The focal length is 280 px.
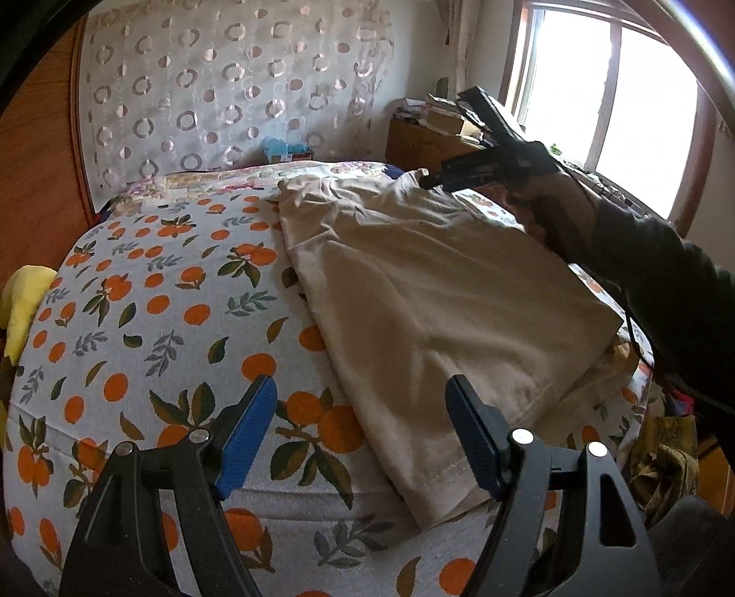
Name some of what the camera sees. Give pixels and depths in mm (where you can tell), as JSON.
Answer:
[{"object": "window", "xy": [610, 96]}, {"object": "beige garment", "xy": [431, 293], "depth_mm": 194}, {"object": "yellow cloth", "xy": [22, 304]}, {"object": "orange-print bedspread", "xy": [152, 293], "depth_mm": 177}]

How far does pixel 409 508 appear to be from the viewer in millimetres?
101

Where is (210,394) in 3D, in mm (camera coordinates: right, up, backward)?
(-79, -45, -131)

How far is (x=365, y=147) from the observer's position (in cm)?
194.0

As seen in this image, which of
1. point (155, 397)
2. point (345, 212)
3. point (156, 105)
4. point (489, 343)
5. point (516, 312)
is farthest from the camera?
point (156, 105)

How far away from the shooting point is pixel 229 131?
1.451 m

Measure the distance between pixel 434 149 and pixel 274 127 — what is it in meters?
1.088

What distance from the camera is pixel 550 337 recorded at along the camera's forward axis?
0.177 metres

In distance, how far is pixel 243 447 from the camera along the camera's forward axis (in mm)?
76

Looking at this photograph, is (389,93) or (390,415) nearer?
(390,415)

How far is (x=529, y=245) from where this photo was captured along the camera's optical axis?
246 mm

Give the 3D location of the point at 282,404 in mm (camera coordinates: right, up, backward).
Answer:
(-39, -48, -135)

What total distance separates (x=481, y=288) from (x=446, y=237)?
0.067 meters

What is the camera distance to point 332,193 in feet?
0.976

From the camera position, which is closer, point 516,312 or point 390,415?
point 390,415

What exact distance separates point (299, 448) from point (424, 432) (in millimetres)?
60

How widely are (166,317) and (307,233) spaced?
0.451 ft

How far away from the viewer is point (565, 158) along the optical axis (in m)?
1.255
